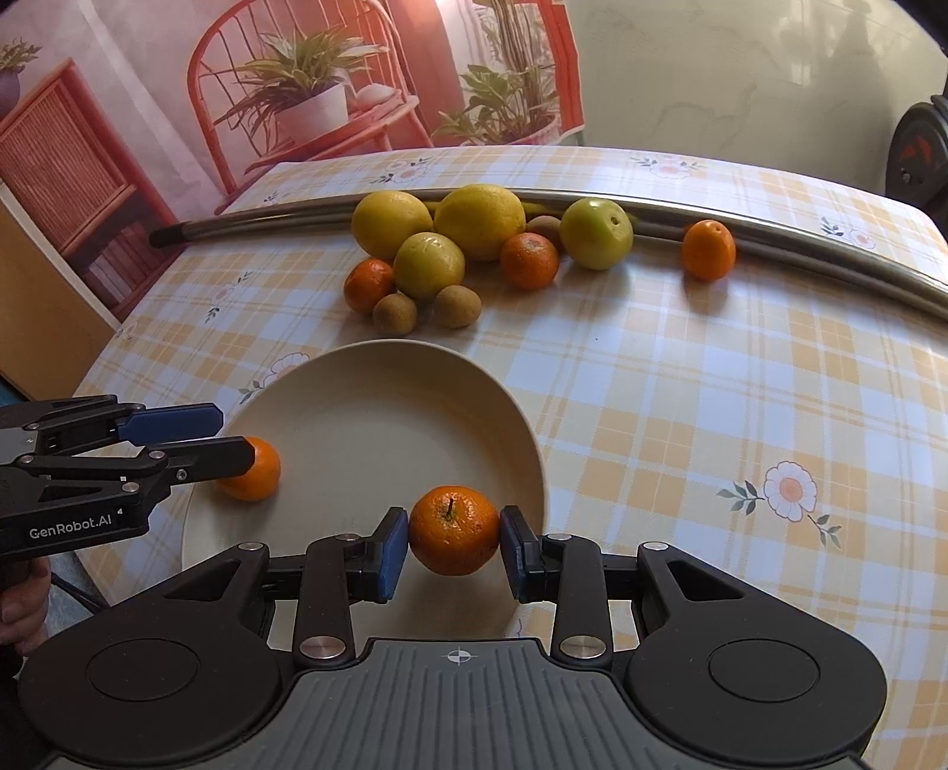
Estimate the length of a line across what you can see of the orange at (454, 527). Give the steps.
True size ≈ 2.8 cm
Opposite edges: (454, 486), (454, 575)
Size in the image = 575 - 486 = 89 px
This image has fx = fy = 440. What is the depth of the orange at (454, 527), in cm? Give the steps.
Depth = focal length × true size / size in the image = 440 × 2.8 / 89 = 13.8 cm
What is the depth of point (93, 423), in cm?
17.0
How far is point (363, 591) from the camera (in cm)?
9.1
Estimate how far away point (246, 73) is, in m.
0.518
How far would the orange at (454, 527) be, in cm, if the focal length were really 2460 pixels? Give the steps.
Depth = focal length × true size / size in the image = 2460 × 2.8 / 89 = 77.4 cm
